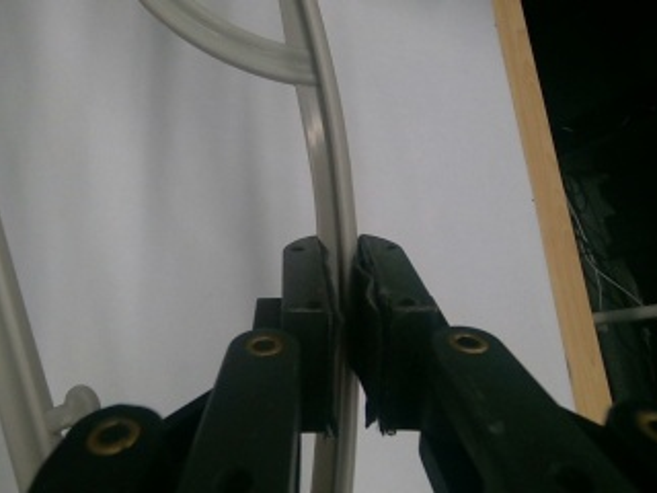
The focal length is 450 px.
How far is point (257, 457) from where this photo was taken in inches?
2.02

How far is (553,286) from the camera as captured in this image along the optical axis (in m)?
0.445

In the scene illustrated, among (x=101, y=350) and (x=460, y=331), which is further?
(x=101, y=350)

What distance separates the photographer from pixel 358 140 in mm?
318

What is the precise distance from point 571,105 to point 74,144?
1617 mm

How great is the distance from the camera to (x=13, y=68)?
0.659 ft

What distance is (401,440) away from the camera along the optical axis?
271 mm

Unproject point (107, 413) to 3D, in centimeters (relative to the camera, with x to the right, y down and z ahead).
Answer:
(-3.0, 2.3, 5.8)

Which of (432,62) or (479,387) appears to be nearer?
(479,387)

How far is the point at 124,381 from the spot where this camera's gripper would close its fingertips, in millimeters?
135

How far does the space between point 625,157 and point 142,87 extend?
1.858m

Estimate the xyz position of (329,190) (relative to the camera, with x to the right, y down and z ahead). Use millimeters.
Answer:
(0, -14, 113)

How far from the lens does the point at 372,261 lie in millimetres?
97

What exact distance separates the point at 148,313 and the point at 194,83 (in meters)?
0.136

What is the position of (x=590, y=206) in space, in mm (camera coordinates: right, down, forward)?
(1110, -171, 1963)

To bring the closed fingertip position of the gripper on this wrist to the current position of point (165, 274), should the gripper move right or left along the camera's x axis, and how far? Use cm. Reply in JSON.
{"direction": "left", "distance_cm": 8.3}

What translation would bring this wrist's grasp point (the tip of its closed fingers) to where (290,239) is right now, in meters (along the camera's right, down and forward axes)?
(-0.025, -0.011, 0.152)

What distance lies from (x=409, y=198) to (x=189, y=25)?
0.241m

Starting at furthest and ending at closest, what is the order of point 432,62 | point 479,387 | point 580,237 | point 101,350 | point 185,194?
point 580,237 > point 432,62 > point 185,194 > point 101,350 > point 479,387

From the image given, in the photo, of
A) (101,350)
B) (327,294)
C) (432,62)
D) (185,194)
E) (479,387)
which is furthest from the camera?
(432,62)

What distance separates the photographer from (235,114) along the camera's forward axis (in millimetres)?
265

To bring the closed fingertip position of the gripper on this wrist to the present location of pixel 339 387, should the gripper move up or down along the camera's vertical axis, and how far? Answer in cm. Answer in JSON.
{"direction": "down", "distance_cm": 2.3}

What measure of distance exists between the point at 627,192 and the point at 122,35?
84.34 inches

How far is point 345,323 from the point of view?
10.0 cm

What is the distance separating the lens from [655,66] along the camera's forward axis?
1297 millimetres

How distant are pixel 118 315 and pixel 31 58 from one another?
13.2 cm

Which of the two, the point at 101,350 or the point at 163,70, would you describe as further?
the point at 163,70
